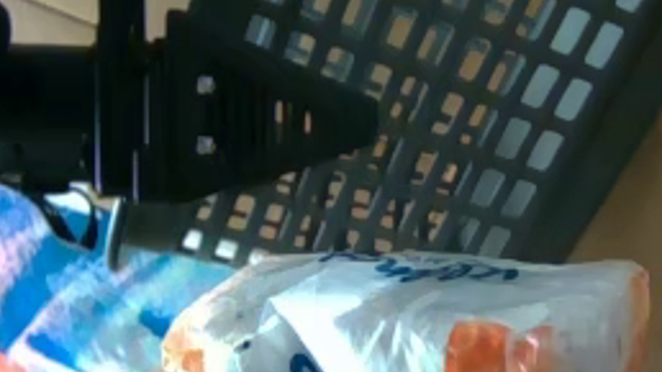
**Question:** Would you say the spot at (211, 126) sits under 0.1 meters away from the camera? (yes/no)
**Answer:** no

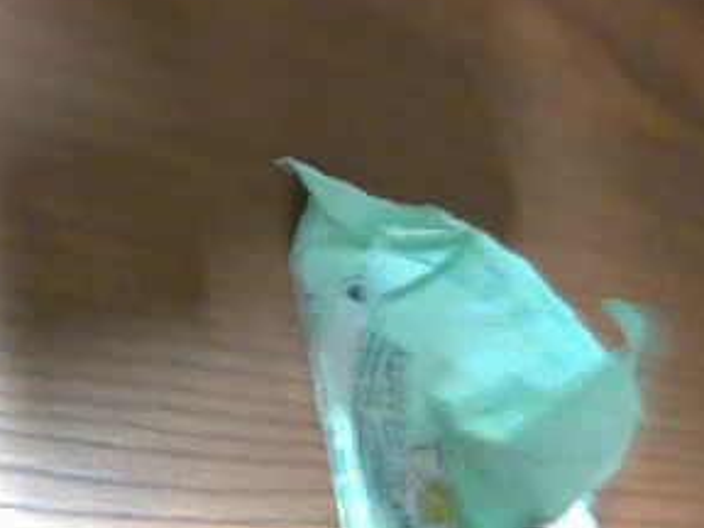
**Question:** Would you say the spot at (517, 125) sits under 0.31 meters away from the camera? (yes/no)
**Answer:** yes

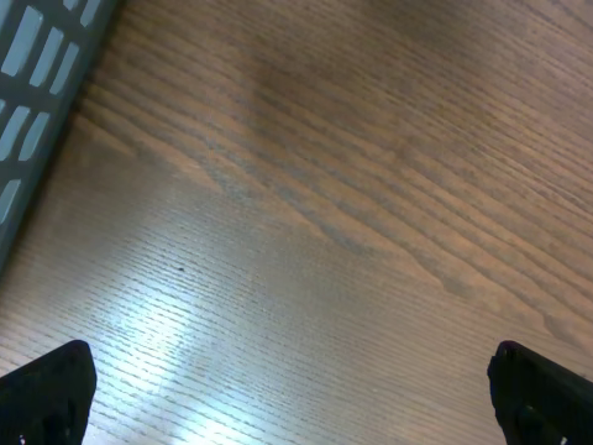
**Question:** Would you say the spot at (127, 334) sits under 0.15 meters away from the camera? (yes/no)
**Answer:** no

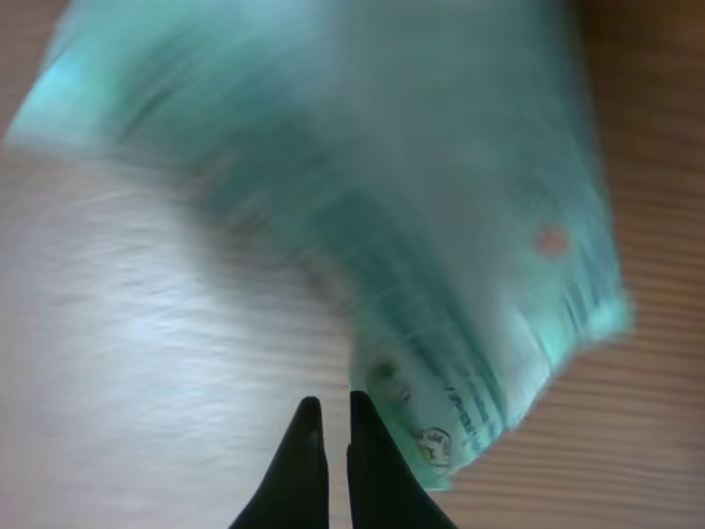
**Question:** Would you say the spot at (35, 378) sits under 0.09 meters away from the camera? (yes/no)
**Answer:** no

